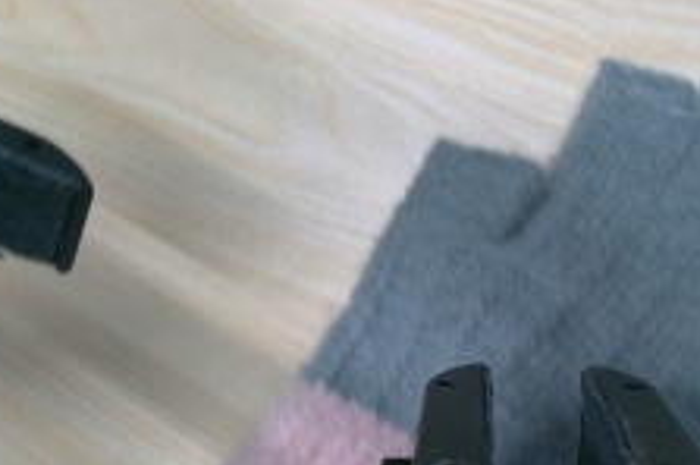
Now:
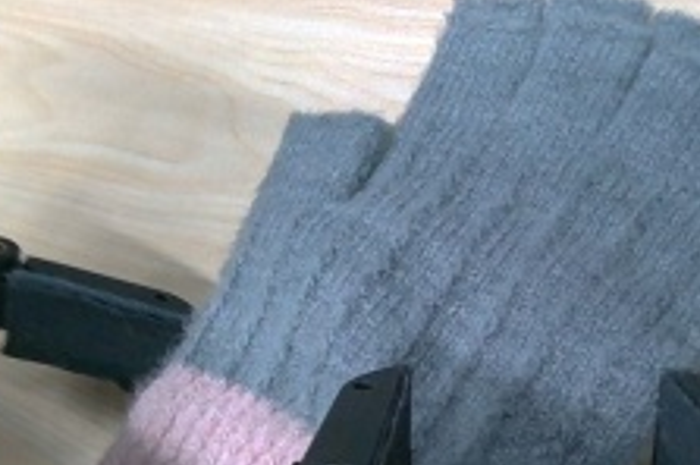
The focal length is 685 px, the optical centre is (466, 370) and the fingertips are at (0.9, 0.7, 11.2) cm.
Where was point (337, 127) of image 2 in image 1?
[495, 166]
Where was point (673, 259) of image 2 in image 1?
out of view
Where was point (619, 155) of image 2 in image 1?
out of view
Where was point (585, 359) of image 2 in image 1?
out of view
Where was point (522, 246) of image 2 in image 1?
[678, 339]
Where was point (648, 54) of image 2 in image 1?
out of view
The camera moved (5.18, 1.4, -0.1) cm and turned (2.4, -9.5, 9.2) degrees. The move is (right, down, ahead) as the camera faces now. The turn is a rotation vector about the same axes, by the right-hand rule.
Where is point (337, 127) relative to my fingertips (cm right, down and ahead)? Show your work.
In image 1: (495, 166)
Lens distortion: small
Without the rotation = (495, 166) rotated by (-2.4, 9.5, -9.2) degrees = (578, 182)
Parallax in x = 578 - 337 = 241 px
Pixels from centre = 578 - 466 = 112 px
Depth = (focal length * move right - pixels from centre * move ahead) / parallax = (685 * 5.18 - 112 * (-0.1)) / 241 = (3548.3 - (-11.2)) / 241 = 3559.5 / 241 = 14.8 cm
Right of the camera = (x - centre x) * depth / focal length = (337 - 466) * 14.8 / 685 = -2.8 cm
Down from the camera = (y - centre y) * depth / focal length = (127 - 370) * 14.8 / 685 = -5.3 cm
From the fingertips = (right, down, depth) - fingertips = (-2.8, -5.3, 14.8) - (0.9, 0.7, 11.2) = (-3.7, -6.0, 3.6) cm
Would closing now pinch that exact spot? no
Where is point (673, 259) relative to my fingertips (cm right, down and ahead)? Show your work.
In image 1: out of view, so can't triangulate
Depth by eye ~ 12.5 cm
Right of the camera = (x - centre x) * depth / focal length = (673 - 466) * 12.5 / 685 = 3.8 cm
Down from the camera = (y - centre y) * depth / focal length = (259 - 370) * 12.5 / 685 = -2.0 cm
From the fingertips = (right, down, depth) - fingertips = (3.8, -2.0, 12.5) - (0.9, 0.7, 11.2) = (2.9, -2.7, 1.3) cm
Would closing now pinch that exact spot? no
